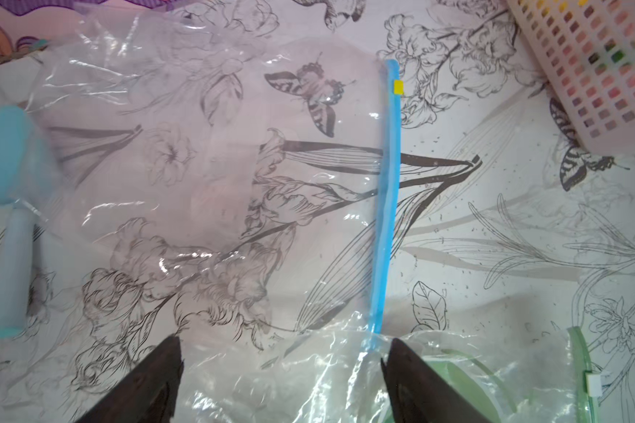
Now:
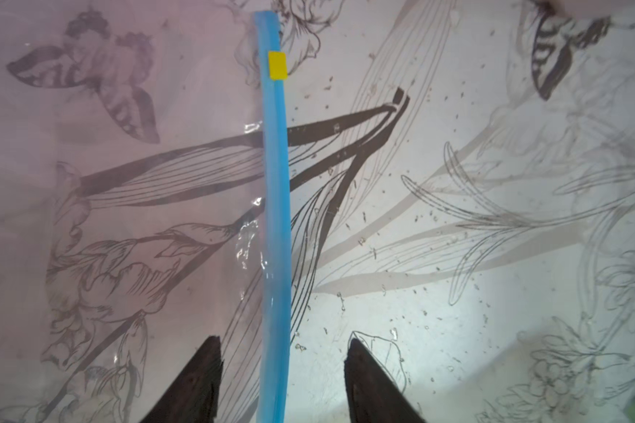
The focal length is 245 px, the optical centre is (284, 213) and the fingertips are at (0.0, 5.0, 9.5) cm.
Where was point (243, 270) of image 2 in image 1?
[361, 221]
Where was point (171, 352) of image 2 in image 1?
[305, 252]
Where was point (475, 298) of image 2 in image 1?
[501, 290]
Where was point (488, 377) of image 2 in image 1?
[500, 344]
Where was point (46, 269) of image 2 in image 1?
[250, 180]
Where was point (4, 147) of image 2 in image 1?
[249, 112]
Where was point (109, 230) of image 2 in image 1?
[291, 172]
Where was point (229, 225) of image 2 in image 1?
[359, 193]
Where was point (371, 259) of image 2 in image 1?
[440, 242]
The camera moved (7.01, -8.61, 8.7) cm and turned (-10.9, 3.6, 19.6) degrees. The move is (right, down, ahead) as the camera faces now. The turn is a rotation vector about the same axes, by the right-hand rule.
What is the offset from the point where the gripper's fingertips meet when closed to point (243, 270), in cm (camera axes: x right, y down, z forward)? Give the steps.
Same point in image 1: (361, 221)
Lens distortion: small
Corrected for the turn = (361, 221) rotated by (10.9, -3.6, -19.6) degrees = (336, 151)
Disparity in y = 151 - 270 = -119 px
Pixels from centre = 151 - 213 = -62 px
Depth = (focal length * move down - pixels from centre * move ahead) / disparity = (245 * (-8.61) - (-62) * 8.7) / (-119) = (-2109.45 - (-539.4)) / (-119) = -1570.05 / (-119) = 13.2 cm
Right of the camera ≈ -2.2 cm
Down from the camera ≈ 2.9 cm
Offset = (right, down, depth) - fingertips = (-2.2, 2.9, 13.2) - (0.0, 5.0, 9.5) = (-2.2, -2.1, 3.7) cm
Is that point where the fingertips would close? no
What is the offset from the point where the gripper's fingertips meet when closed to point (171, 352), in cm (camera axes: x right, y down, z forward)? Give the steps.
Same point in image 1: (305, 252)
Lens distortion: small
Corrected for the turn = (305, 252) rotated by (10.9, -3.6, -19.6) degrees = (294, 199)
Disparity in y = 199 - 352 = -153 px
Pixels from centre = 199 - 213 = -14 px
Depth = (focal length * move down - pixels from centre * move ahead) / disparity = (245 * (-8.61) - (-14) * 8.7) / (-153) = (-2109.45 - (-121.8)) / (-153) = -1987.65 / (-153) = 13.0 cm
Right of the camera ≈ -6.0 cm
Down from the camera ≈ 7.0 cm
Offset = (right, down, depth) - fingertips = (-6.0, 7.0, 13.0) - (0.0, 5.0, 9.5) = (-6.0, 2.0, 3.5) cm
Is that point where the fingertips would close? no
